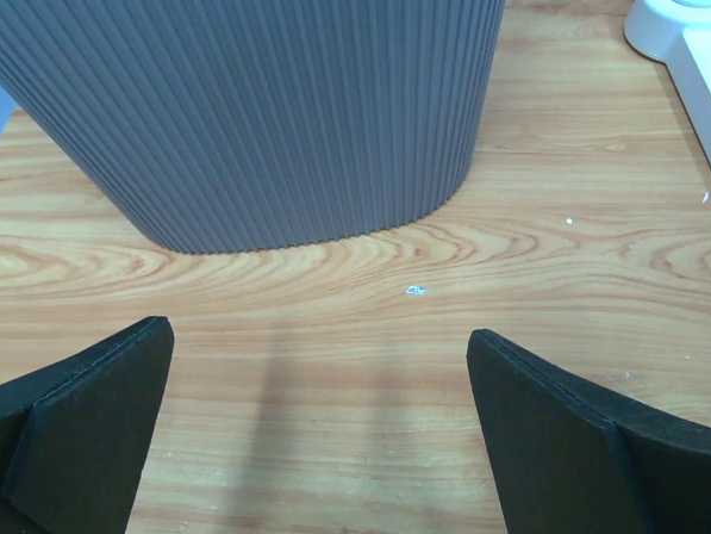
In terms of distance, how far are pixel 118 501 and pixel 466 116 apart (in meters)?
0.191

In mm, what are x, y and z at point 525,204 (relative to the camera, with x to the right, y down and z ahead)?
(84, -31, 263)

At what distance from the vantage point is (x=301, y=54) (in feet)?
0.545

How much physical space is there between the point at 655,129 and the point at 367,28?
0.192m

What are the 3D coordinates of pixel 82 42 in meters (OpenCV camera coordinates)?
(-0.085, -0.070, 0.155)

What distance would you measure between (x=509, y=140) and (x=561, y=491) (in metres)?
0.226

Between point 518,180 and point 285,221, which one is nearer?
point 285,221

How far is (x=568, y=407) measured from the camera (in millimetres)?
92

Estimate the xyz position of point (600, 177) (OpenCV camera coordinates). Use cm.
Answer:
(12.3, -4.5, 26.6)

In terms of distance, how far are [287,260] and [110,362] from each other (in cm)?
15.9

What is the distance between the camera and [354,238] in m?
0.263

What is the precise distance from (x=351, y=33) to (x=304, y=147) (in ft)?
0.167

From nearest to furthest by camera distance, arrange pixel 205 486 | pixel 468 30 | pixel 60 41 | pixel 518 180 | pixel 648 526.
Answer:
1. pixel 648 526
2. pixel 60 41
3. pixel 468 30
4. pixel 205 486
5. pixel 518 180

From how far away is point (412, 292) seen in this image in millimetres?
244

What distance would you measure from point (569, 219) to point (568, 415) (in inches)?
7.19

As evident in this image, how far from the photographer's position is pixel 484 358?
13.9cm

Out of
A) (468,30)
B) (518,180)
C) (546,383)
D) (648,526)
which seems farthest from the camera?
(518,180)

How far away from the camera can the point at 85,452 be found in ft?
0.307

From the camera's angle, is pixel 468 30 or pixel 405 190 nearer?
pixel 468 30

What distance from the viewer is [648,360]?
8.47 inches

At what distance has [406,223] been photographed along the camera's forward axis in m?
0.262

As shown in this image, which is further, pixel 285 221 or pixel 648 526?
pixel 285 221

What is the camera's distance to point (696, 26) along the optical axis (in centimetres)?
28.2
